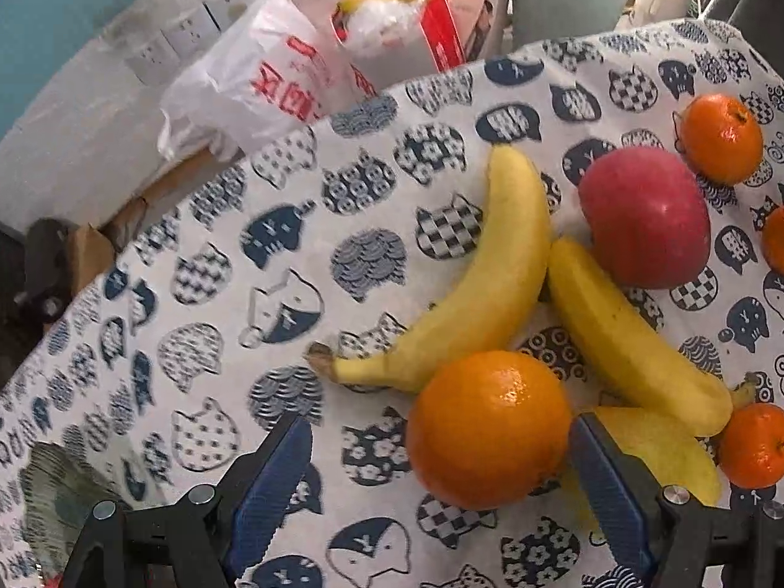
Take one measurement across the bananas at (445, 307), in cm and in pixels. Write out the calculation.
True span ~ 12.5 cm
Edge pixels: (374, 387), (545, 196)
Span in pixels = sqrt((545 - 374)**2 + (387 - 196)**2) = 256 px
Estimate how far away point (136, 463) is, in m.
0.18
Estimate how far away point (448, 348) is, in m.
0.17
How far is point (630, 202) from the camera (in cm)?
14.9
